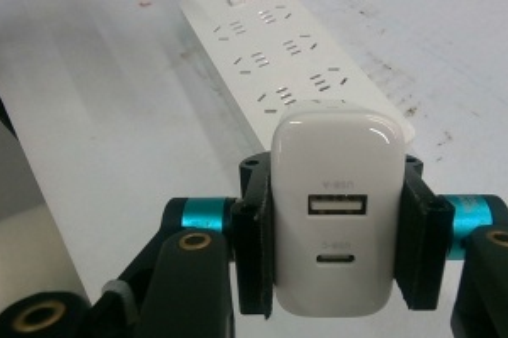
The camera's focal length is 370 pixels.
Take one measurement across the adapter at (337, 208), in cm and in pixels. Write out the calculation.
Real span ≈ 6.0 cm
Edge pixels: (337, 100), (337, 316)
Apparent span = 316 - 100 = 216 px
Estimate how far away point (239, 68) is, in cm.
25.5
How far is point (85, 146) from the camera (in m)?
0.27
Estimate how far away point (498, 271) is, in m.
0.07
